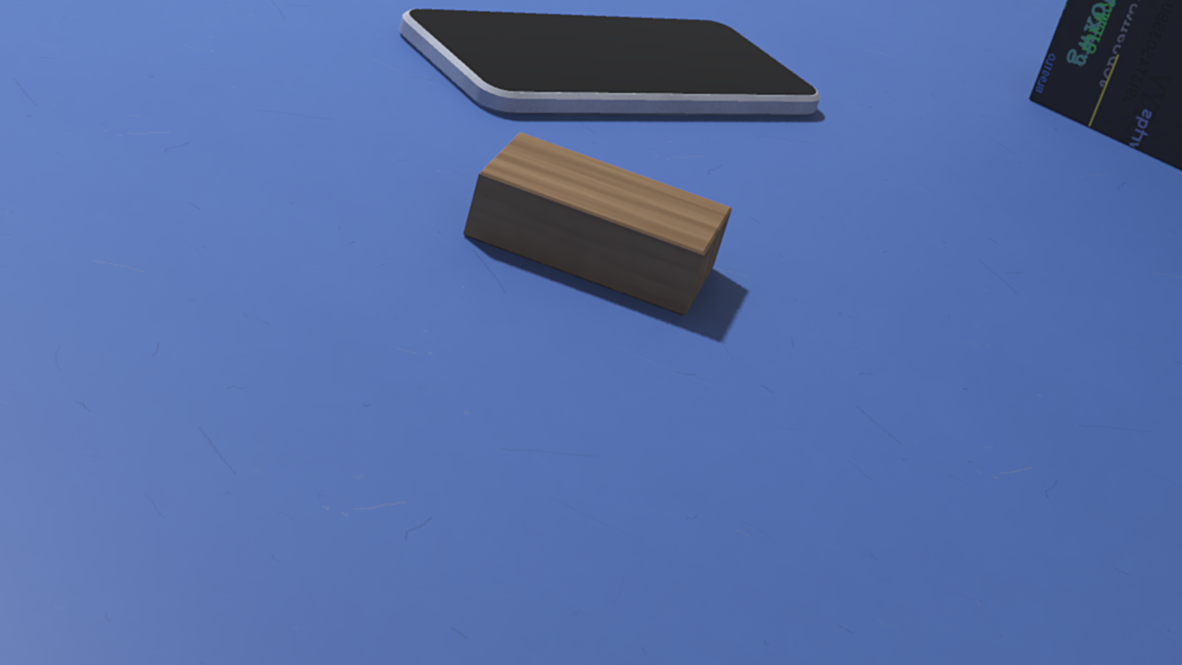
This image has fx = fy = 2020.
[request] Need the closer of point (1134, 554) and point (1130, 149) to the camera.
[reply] Point (1134, 554) is nearer.
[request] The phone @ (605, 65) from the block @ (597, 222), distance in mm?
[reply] The distance is about 158 mm.
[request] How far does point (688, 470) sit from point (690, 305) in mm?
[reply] Roughly 89 mm.
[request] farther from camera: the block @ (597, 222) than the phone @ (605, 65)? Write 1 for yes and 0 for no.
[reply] 0
